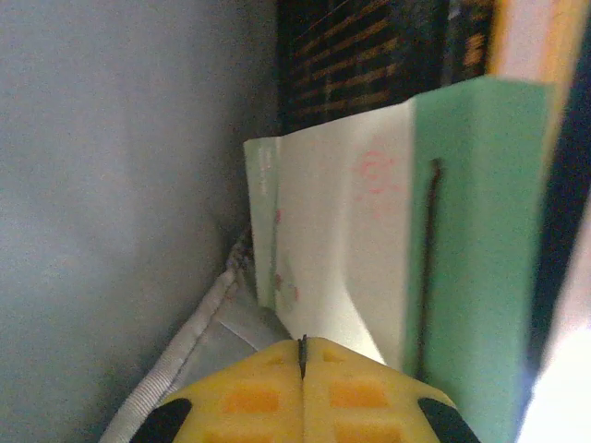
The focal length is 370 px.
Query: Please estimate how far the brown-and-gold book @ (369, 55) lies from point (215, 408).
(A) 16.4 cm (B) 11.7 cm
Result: B
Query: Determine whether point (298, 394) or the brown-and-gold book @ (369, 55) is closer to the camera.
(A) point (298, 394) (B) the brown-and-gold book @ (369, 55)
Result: A
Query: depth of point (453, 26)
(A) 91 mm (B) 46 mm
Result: A
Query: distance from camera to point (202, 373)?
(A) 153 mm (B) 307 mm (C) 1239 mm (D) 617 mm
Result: A
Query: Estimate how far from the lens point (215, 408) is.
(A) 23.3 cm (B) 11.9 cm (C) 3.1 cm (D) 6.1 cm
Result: D
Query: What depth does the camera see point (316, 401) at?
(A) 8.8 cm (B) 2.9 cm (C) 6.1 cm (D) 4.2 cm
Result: C
